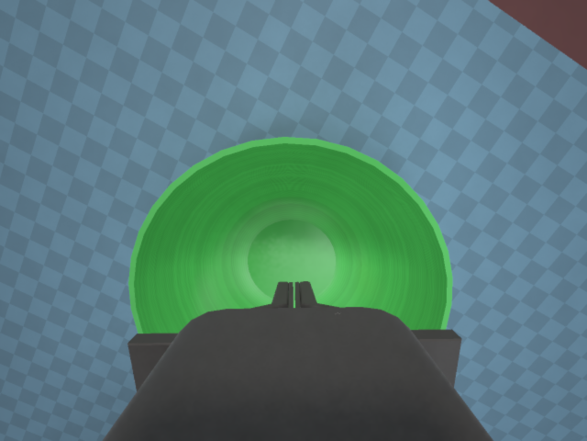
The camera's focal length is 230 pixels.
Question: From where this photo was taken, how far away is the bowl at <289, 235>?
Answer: 18.7 cm.

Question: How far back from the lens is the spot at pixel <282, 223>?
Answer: 18.5 cm.

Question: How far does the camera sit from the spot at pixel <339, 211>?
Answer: 17.3 cm.

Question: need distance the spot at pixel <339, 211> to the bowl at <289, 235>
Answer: 4.5 cm.

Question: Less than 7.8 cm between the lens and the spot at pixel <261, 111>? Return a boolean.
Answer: False

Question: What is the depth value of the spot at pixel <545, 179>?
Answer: 17.9 cm.

